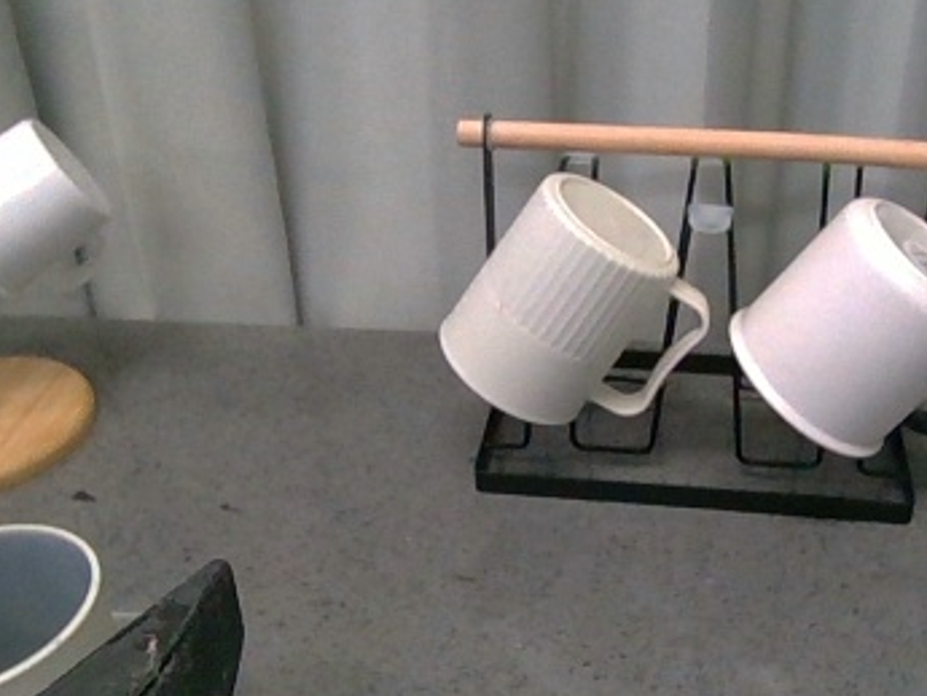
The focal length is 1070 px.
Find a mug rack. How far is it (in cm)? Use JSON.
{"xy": [710, 444], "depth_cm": 59.3}
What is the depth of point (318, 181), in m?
0.673
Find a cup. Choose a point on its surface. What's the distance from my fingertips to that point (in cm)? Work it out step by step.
Where the fingertips would meet: pixel (655, 589), depth ≈ 10.0 cm
Cup: pixel (579, 275), depth ≈ 47.4 cm
Ahead = object depth − fingertip depth = 47.4 − 10.0 = 37.4 cm
Right of the fingertips ≈ -0.5 cm
Down from the fingertips ≈ -5.5 cm
Distance = √(ahead² + right² + down²) = √(37.4² + (-0.5)² + (-5.5)²) = 37.8 cm
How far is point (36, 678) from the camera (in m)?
0.334
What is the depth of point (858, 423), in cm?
47.8
